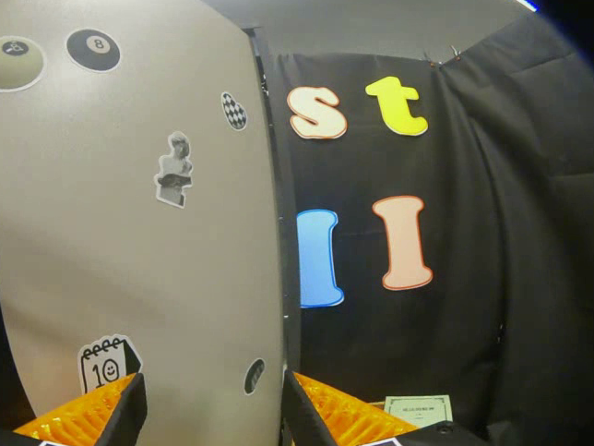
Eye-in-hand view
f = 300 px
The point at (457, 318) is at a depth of 31.9 in.
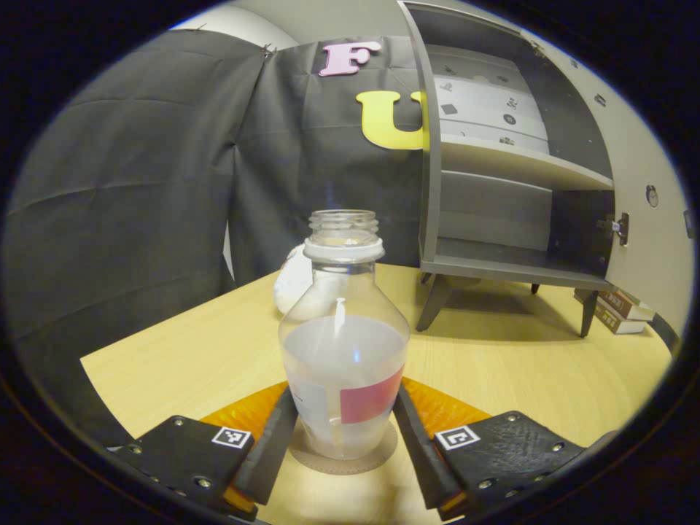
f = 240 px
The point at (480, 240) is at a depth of 19.1 in.
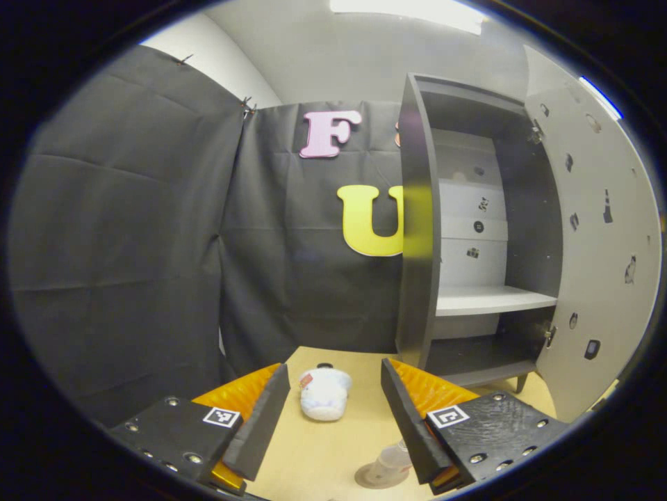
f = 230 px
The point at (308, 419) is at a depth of 14.7 in.
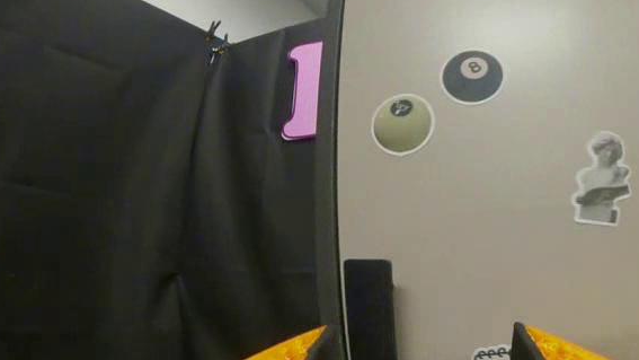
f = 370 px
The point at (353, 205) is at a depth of 9.9 in.
